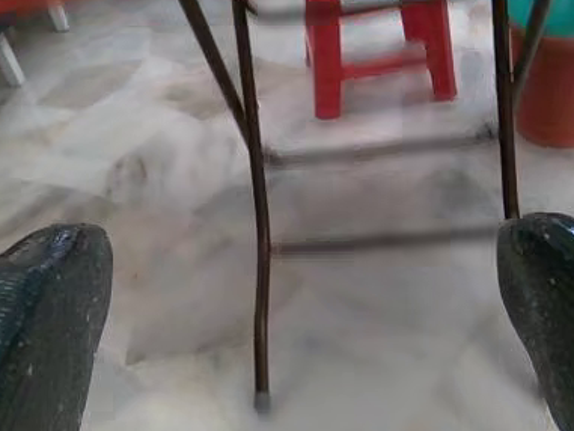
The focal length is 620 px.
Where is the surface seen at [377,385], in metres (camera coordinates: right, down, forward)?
(0.135, 0.254, 0.936)

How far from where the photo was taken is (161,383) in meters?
0.982

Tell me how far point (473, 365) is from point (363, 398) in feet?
0.570

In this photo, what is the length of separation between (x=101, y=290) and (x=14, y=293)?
29mm

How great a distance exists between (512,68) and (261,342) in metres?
0.555

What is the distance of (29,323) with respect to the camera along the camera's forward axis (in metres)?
0.066

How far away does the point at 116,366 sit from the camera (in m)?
1.014

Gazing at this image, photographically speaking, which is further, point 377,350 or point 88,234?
point 377,350

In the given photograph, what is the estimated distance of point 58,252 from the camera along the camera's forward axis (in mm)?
81

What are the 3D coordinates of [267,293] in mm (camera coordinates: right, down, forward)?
(-32, 122, 981)

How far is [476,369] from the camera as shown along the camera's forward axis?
36.74 inches

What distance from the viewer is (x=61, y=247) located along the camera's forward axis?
0.083 metres

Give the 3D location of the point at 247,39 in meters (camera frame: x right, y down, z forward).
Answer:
(-0.060, -0.269, 0.922)

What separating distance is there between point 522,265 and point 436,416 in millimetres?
865

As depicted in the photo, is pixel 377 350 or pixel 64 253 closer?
pixel 64 253

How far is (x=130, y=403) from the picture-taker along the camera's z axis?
0.964m

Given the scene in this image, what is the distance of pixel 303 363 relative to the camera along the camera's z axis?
974 millimetres

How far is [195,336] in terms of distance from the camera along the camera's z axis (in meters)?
1.037

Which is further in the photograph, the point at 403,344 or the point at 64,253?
the point at 403,344
